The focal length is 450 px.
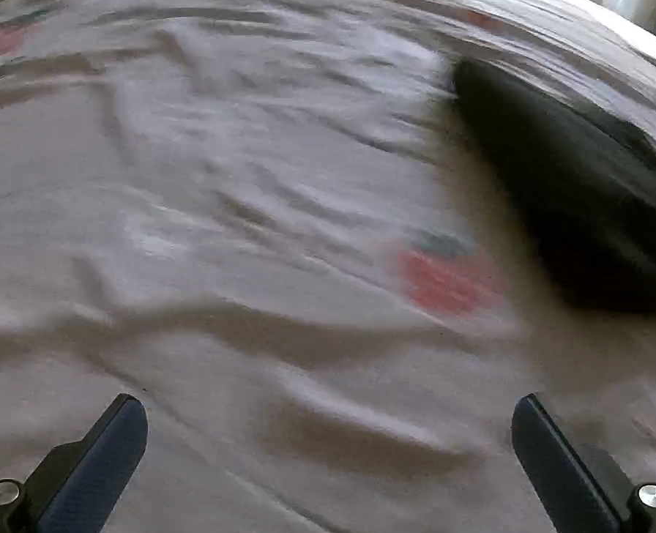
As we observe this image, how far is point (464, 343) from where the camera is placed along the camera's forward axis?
7.91 inches

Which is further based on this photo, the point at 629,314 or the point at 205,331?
the point at 629,314

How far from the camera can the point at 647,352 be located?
0.734ft

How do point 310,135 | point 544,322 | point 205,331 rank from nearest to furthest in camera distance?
1. point 205,331
2. point 544,322
3. point 310,135

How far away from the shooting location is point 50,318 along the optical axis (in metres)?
0.160

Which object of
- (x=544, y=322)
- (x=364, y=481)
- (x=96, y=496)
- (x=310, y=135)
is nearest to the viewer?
(x=96, y=496)

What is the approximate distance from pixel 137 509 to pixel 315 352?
0.094 meters

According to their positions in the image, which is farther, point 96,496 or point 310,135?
point 310,135

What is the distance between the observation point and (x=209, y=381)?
0.541 ft

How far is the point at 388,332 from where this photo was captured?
0.643ft

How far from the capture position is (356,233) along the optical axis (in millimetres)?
243

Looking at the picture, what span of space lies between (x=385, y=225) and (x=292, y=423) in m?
0.131

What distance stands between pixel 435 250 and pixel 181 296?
137mm

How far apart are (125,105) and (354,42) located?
0.239 metres

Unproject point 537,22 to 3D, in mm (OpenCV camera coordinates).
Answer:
(410, -481, 723)

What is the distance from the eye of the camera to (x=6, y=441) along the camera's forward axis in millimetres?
121

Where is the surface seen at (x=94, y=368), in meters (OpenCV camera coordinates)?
(-0.090, 0.039, 0.155)

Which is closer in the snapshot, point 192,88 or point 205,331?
point 205,331

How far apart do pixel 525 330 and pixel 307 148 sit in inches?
6.90

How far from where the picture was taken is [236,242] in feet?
0.731

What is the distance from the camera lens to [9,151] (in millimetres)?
227

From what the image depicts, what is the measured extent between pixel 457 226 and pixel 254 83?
0.191 meters

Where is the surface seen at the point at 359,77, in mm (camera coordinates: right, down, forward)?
(27, -161, 363)
